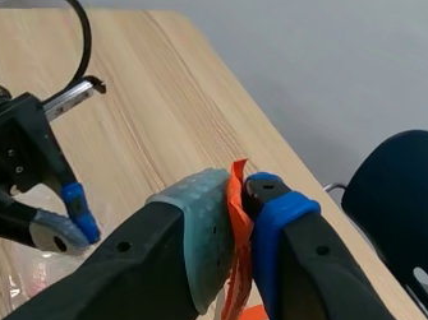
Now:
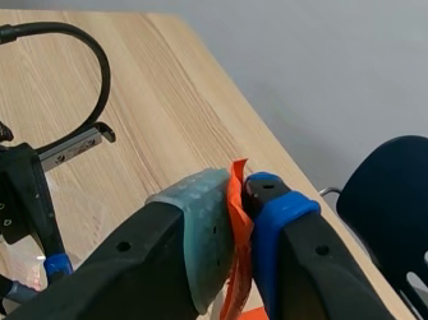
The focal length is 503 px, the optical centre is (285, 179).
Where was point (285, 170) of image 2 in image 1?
[289, 166]
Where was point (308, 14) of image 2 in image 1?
[311, 10]
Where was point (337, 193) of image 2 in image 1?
[343, 188]
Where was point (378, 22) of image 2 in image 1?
[382, 16]
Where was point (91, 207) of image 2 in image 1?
[96, 205]
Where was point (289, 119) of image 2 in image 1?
[293, 115]
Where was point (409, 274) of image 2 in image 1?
[416, 270]
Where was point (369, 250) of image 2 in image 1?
[375, 245]
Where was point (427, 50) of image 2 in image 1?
out of view
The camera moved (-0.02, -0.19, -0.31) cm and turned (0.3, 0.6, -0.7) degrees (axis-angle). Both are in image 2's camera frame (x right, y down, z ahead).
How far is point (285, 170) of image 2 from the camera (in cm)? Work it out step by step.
Same point in image 1: (289, 166)
Lens distortion: small
Without the rotation = (289, 166) rotated by (-0.3, -0.6, 0.7) degrees = (284, 169)
Shift in x = 284 - 285 = -1 px, too small to triangulate
Estimated depth ≈ 75.3 cm
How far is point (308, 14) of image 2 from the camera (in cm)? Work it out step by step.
Same point in image 1: (311, 10)
Lens distortion: small
Without the rotation = (311, 10) rotated by (-0.3, -0.6, 0.7) degrees = (308, 13)
Shift in y = 13 - 14 = -1 px, too small to triangulate
Estimated depth ≈ 114.3 cm
